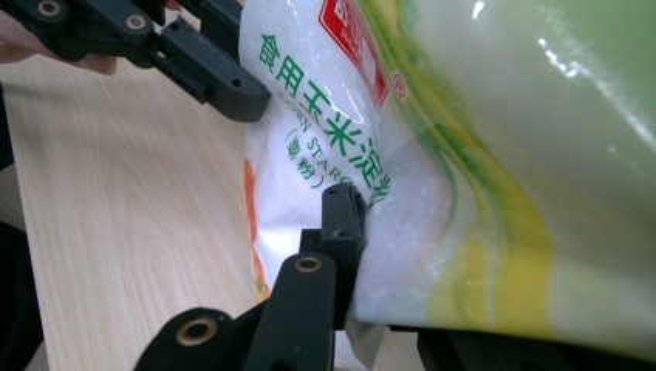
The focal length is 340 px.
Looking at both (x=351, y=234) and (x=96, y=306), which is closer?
(x=351, y=234)

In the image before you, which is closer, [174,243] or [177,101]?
[174,243]

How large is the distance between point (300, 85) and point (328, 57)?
11 millimetres

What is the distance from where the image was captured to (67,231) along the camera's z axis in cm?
22.3

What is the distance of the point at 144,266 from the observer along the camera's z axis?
20.3cm

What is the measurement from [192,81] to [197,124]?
15.0cm

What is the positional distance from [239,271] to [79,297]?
0.322 feet

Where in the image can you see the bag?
[466,155]

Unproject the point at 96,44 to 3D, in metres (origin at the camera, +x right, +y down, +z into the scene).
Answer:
(-0.076, -0.047, 0.110)

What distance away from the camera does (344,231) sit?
0.260ft

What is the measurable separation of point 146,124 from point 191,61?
18.2cm

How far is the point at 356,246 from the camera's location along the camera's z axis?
7.7cm

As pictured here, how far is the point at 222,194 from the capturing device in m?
0.221

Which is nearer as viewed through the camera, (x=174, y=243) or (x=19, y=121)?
(x=174, y=243)

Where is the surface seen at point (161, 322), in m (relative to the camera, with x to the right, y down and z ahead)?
(-0.092, 0.076, 0.185)

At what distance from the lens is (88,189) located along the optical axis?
0.239 m

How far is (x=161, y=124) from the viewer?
262mm

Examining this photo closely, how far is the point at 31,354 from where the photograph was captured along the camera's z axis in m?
0.275
